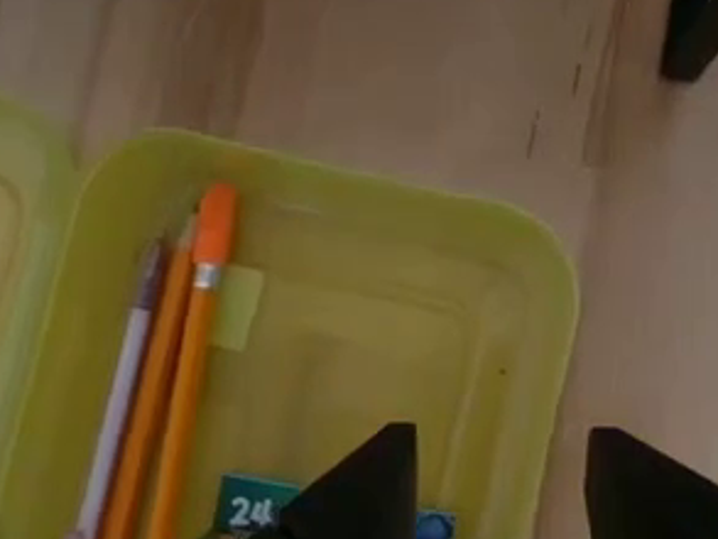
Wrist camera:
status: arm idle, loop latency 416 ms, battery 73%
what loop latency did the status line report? The reported loop latency is 416 ms.
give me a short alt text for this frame Wrist-camera view of pencils and a small box marked 24 inside a yellow-green plastic case.
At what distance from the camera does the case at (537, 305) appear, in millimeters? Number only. 236
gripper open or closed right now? open
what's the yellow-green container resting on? a wooden surface
